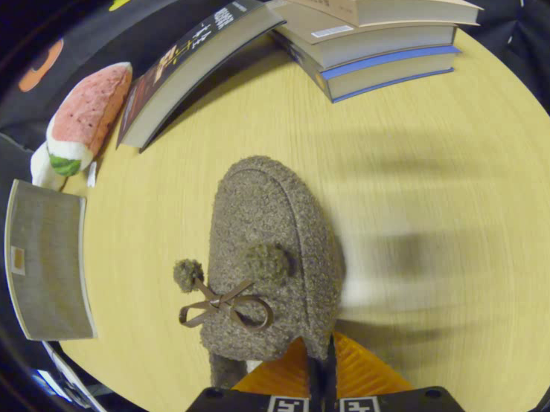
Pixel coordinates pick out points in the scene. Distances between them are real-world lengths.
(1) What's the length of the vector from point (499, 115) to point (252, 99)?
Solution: 11.0in
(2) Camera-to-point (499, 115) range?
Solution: 6.0in
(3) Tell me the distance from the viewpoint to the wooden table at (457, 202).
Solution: 6.0in
